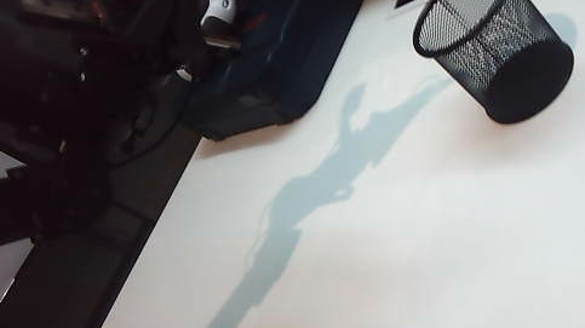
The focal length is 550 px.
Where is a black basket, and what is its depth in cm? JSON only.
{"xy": [481, 27], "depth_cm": 38.9}
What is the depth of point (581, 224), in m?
0.36
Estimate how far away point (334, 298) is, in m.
0.52
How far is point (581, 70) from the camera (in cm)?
43.3
